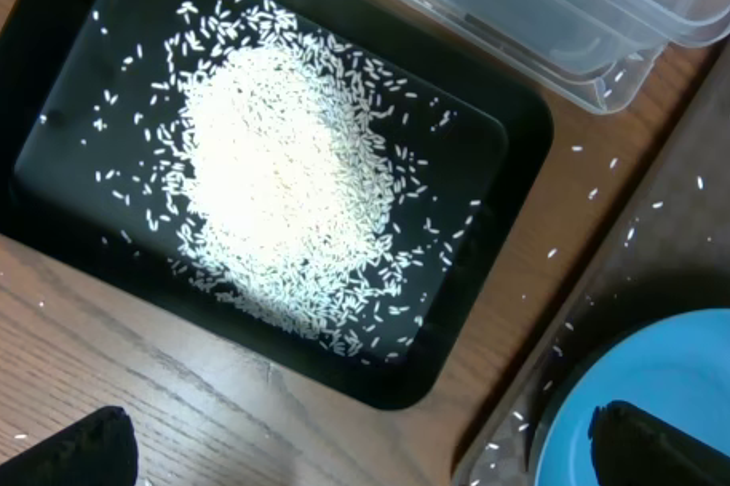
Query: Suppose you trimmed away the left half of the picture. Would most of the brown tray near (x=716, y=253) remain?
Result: yes
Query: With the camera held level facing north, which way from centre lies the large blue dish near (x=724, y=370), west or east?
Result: east
